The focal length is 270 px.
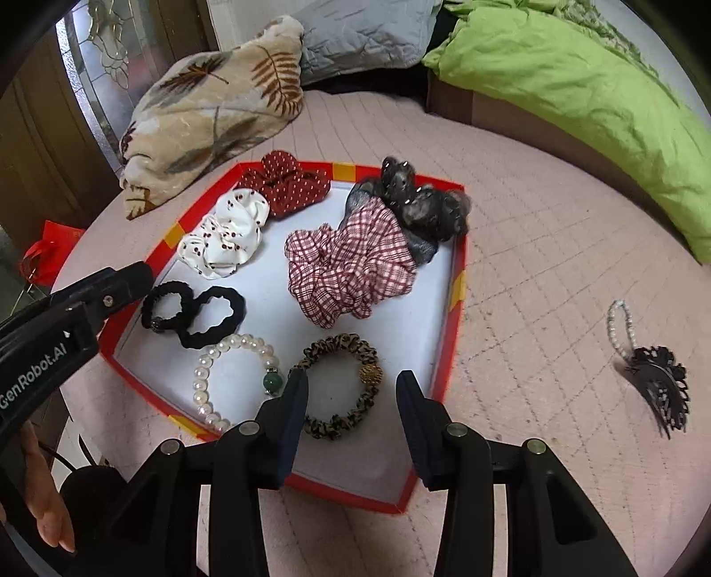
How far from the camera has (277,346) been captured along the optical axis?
0.174m

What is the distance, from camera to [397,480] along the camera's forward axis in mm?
126

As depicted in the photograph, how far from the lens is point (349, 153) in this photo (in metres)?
0.326

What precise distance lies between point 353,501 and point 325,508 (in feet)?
0.103

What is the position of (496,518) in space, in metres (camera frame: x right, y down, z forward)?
(0.087, 0.126, 0.108)

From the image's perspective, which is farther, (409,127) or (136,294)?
(409,127)

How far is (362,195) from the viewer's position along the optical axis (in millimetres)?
196

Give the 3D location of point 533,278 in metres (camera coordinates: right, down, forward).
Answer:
(0.159, -0.024, 0.200)

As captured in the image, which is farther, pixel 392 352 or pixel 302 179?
pixel 302 179

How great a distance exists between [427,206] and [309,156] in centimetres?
23.1

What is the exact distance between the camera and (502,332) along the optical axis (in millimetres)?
177

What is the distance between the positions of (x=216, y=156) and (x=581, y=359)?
0.508 metres

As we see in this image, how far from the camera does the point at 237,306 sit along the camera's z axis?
7.28 inches

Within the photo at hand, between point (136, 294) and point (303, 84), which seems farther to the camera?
point (303, 84)

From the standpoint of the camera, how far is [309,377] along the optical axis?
160 millimetres

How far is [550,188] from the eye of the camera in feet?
0.892

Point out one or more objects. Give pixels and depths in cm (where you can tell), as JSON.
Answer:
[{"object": "leopard hair tie", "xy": [340, 384]}, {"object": "red-rimmed tray", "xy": [457, 284], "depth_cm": 17.2}, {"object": "pearl bracelet", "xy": [230, 377]}]

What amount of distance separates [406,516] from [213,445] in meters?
0.114
